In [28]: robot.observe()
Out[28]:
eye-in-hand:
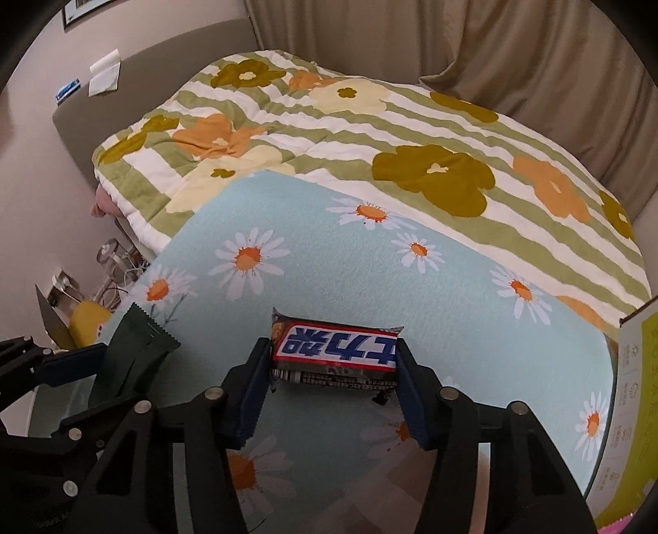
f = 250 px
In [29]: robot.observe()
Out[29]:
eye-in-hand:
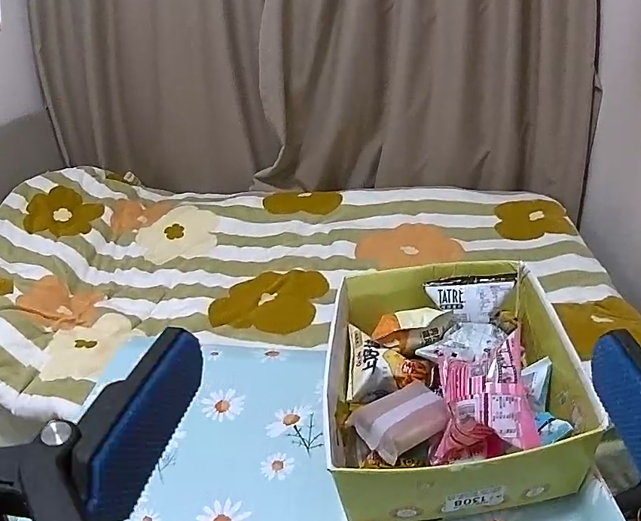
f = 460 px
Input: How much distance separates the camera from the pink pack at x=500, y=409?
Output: I'd say 37.7 cm.
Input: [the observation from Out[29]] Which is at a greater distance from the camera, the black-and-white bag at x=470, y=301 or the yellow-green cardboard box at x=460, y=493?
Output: That would be the black-and-white bag.
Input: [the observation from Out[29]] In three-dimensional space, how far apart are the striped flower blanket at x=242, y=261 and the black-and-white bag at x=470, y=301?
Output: 84.9 cm or so.
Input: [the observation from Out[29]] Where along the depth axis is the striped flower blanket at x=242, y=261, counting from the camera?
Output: Around 129.5 cm.
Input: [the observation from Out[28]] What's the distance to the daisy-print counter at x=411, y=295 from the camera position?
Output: Roughly 14.4 cm.
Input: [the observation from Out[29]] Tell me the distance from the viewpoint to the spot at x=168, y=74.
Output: The spot at x=168, y=74 sits about 163.3 cm away.
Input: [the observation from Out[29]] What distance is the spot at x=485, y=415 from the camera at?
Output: Roughly 37.9 cm from the viewpoint.
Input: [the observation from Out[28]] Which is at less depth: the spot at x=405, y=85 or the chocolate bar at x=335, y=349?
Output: The chocolate bar at x=335, y=349 is closer to the camera.
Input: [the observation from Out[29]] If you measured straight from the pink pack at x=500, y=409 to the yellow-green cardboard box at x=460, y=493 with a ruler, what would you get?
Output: They're about 8.9 cm apart.
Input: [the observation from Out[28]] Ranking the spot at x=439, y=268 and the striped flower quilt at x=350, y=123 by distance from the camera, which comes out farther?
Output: Looks like the striped flower quilt at x=350, y=123.
